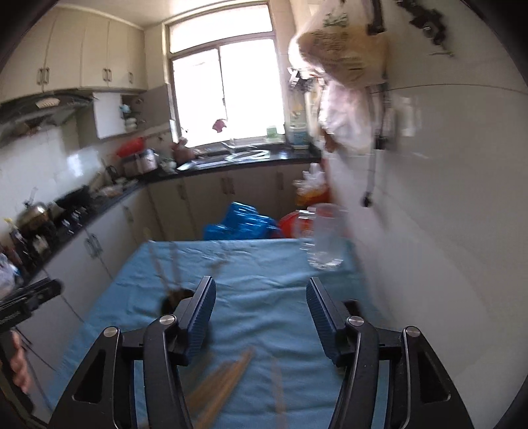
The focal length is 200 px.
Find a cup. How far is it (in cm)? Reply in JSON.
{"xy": [319, 225], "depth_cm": 45.6}
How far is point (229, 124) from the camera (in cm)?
183.5
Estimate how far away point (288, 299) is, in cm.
42.5
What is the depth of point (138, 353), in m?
0.060
